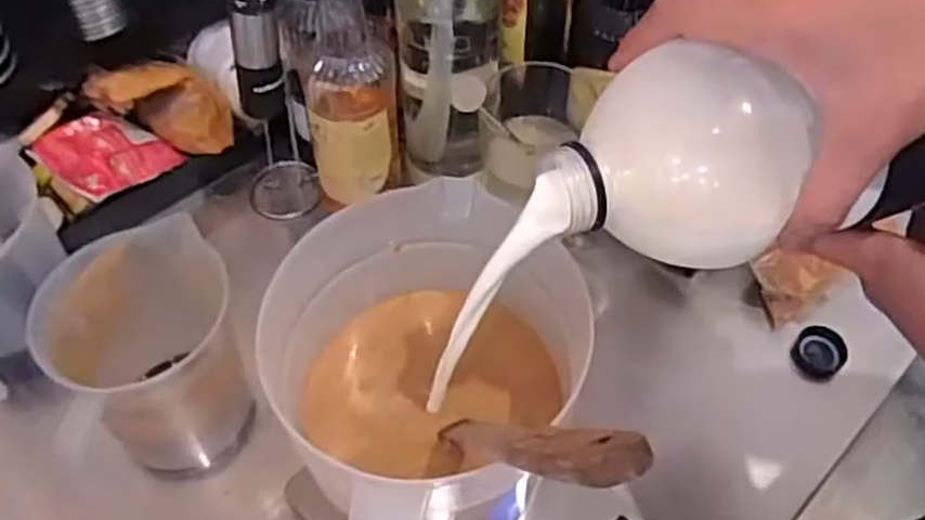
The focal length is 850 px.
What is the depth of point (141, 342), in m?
0.522
